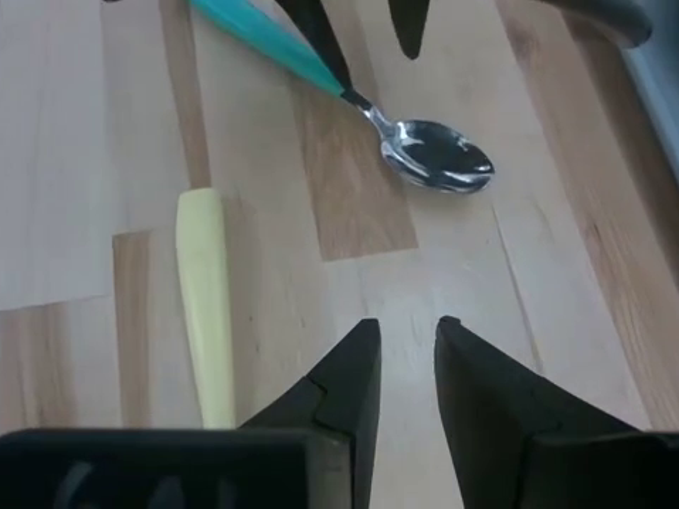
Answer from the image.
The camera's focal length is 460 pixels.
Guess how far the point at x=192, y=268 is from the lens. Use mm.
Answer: Roughly 191 mm.
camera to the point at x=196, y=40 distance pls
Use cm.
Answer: The depth is 24.2 cm.
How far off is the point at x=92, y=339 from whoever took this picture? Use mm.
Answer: I'd estimate 188 mm.
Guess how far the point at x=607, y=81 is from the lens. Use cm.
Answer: Close to 26.6 cm.
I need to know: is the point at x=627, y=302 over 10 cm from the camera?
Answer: yes
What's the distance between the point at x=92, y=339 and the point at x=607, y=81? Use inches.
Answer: I get 11.9 in.
